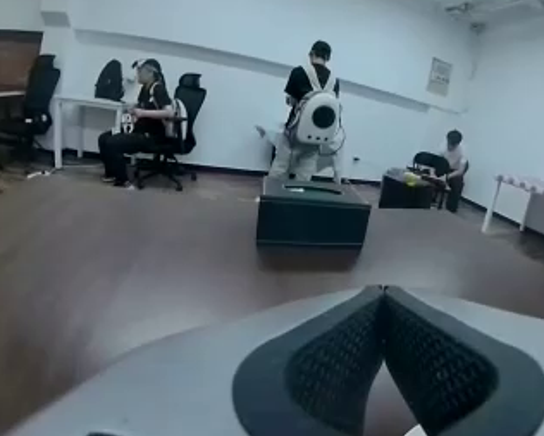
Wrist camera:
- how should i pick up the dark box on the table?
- open the gripper wide, line it up with the box's sides and lift it slowly while keeping it level.
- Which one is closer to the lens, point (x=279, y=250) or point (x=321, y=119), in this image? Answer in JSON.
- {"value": "point (x=279, y=250)"}
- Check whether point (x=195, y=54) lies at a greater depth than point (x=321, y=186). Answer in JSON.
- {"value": true}
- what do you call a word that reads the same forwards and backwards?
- it's called a palindrome, like the word level.
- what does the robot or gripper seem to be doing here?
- probably reaching for the dark box
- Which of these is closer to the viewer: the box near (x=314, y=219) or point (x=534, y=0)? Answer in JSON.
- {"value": "box near (x=314, y=219)"}
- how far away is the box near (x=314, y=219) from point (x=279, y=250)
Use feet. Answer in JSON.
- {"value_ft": 0.3}
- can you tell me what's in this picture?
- a gripper faces a dark box on a brown table, with a few people, chairs and desks in a white-walled room behind it.
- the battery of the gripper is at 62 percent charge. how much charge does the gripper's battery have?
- 62 percent
